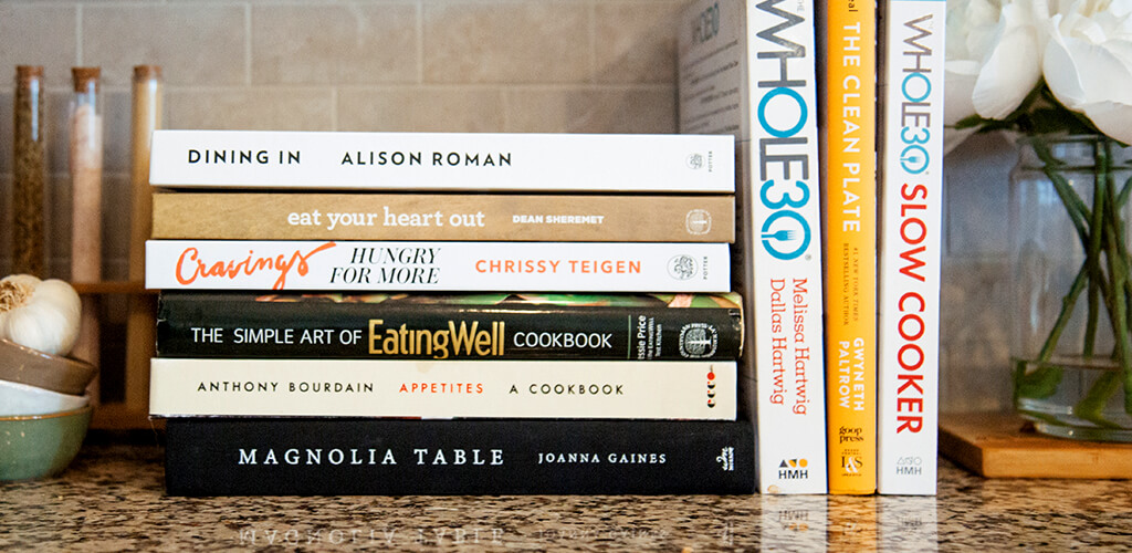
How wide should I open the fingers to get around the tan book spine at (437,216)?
1.8 centimeters.
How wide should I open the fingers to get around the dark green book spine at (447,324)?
2.6 centimeters.
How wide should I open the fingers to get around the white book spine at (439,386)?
2.2 centimeters.
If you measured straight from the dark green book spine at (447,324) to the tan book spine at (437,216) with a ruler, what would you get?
4.9 centimeters.
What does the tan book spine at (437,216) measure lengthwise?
25.6 centimeters.
